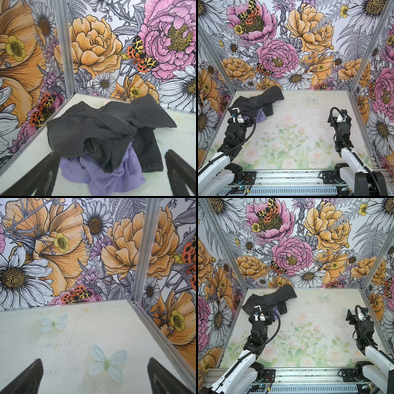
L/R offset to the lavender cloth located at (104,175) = Left: 18 millimetres.
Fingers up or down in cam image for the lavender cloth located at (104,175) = Down.
